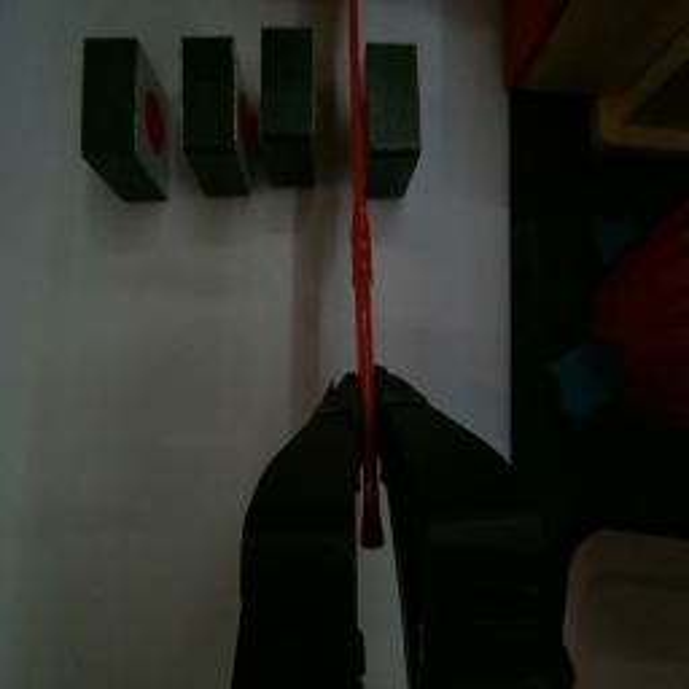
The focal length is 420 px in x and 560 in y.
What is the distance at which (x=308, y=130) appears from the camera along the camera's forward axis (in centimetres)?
14.8

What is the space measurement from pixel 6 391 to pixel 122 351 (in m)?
0.045

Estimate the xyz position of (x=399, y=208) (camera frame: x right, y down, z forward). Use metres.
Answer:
(0.023, -0.044, 0.182)

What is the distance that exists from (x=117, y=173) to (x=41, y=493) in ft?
0.320

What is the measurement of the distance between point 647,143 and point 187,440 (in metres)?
0.222

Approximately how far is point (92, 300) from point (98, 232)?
21 millimetres

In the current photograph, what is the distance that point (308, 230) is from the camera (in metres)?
0.178

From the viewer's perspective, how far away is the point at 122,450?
0.166 metres

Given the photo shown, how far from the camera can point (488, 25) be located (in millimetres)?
190

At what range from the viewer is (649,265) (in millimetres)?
154

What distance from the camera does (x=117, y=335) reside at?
0.169 meters

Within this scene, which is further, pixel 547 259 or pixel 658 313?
pixel 547 259

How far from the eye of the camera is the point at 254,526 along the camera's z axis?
73mm

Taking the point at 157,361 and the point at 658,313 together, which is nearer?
the point at 658,313

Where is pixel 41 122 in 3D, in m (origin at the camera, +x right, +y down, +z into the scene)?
(-0.126, -0.069, 0.172)

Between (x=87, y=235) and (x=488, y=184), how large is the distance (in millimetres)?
170

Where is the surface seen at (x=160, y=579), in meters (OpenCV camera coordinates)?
(-0.073, 0.069, 0.164)

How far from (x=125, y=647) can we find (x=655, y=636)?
8.60 inches

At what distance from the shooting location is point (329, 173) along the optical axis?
18.0cm

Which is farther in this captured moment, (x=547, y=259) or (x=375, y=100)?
(x=547, y=259)

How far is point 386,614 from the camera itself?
0.171 m
